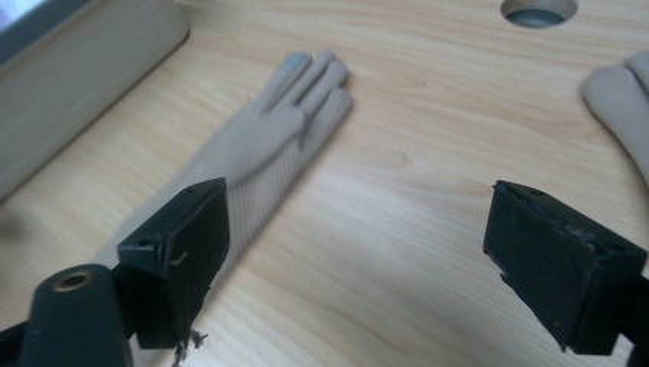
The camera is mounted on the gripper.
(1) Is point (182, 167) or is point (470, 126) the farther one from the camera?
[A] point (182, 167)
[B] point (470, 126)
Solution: [A]
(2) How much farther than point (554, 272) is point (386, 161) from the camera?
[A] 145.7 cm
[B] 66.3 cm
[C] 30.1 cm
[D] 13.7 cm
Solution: [D]
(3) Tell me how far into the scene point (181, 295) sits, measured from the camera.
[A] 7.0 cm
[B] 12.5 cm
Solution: [A]
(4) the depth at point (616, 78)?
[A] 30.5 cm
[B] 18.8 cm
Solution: [B]
